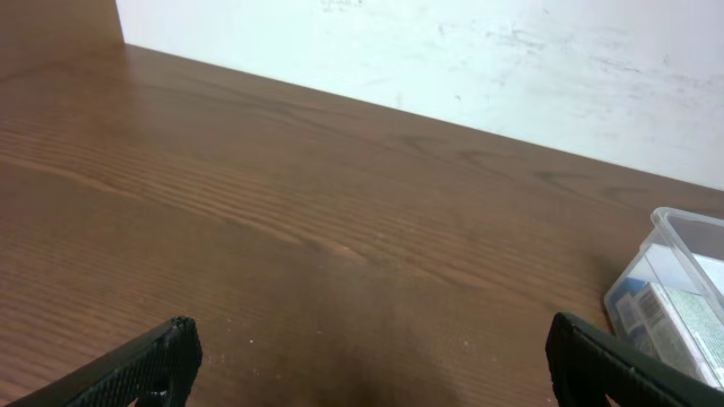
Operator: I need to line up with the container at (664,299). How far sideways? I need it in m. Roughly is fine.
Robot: Close to 0.22 meters right.
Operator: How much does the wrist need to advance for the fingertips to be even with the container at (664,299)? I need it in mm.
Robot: The container at (664,299): 143 millimeters.
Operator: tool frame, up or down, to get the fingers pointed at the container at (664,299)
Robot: Shift down.
